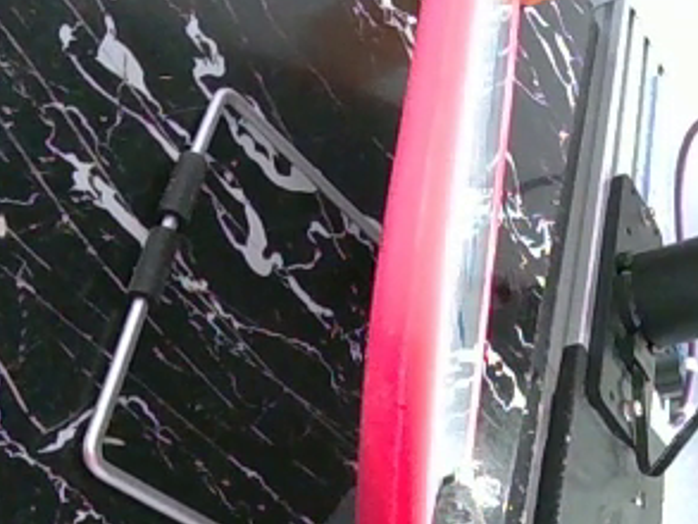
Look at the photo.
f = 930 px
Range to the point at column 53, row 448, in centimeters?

24.9 cm.

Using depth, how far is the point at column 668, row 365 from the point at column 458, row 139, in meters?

My estimate is 0.556 m.

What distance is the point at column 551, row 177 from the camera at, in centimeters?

Estimated at 56.8 cm.

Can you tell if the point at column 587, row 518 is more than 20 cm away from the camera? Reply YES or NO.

YES

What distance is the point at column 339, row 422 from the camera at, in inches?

Approximately 13.6 in.

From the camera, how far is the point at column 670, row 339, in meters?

Somewhere near 0.574 m.

